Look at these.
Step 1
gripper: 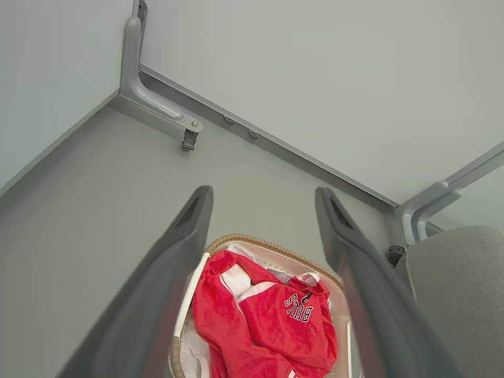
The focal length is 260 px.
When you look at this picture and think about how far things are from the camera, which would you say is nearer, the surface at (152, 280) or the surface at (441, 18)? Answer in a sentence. The closer one is the surface at (152, 280).
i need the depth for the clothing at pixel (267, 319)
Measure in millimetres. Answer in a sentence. I'd say 418 millimetres.
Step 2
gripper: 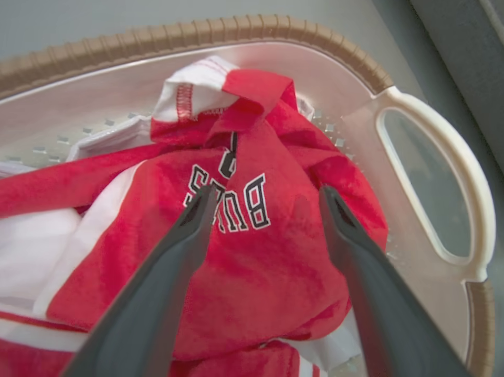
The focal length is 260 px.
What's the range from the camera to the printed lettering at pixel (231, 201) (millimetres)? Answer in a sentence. That's 127 millimetres.
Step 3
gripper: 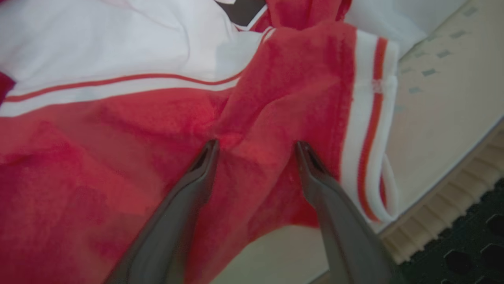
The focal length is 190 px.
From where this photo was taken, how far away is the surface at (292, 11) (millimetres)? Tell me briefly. Around 125 millimetres.
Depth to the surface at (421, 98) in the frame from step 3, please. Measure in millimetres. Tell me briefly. Depth: 109 millimetres.
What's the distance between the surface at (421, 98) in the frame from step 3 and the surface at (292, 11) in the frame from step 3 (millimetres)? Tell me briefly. Approximately 95 millimetres.
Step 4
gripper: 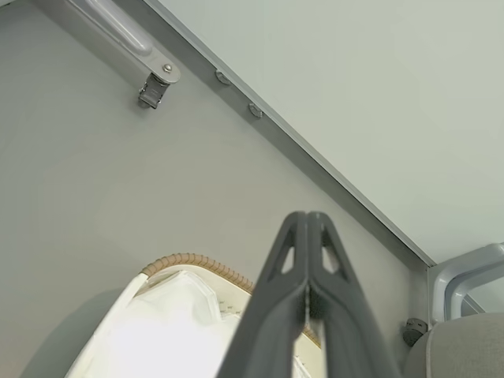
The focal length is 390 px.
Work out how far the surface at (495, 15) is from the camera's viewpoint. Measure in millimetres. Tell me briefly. Roughly 519 millimetres from the viewpoint.
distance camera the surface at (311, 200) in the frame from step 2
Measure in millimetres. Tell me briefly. Approximately 125 millimetres.
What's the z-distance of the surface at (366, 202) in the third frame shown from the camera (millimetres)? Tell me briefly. Approximately 93 millimetres.
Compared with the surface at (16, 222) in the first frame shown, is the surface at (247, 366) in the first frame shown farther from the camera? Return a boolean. false
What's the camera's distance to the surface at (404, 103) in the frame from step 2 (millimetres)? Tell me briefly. Around 130 millimetres.
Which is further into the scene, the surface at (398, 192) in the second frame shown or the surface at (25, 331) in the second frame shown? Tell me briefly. The surface at (398, 192) in the second frame shown.
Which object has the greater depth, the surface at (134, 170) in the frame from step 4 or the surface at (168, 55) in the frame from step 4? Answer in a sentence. The surface at (168, 55) in the frame from step 4 lies farther out.
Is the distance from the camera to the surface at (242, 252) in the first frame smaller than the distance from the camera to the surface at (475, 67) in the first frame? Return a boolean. true
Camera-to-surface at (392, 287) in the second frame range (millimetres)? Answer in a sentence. The depth is 64 millimetres.
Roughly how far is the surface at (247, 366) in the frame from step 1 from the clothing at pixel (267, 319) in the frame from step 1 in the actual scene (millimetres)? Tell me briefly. 92 millimetres or so.
